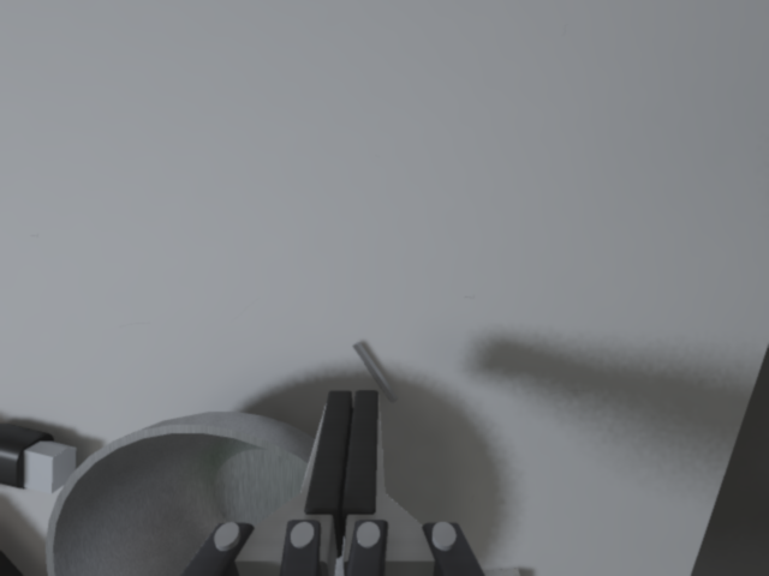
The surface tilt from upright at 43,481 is 90 degrees.
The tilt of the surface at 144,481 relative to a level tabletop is 54 degrees.
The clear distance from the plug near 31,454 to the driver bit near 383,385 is 153 mm.
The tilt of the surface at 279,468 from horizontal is 0 degrees.
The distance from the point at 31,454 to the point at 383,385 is 172 mm.
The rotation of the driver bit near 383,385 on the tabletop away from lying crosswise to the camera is 56 degrees.
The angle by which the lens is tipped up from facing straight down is 11 degrees.
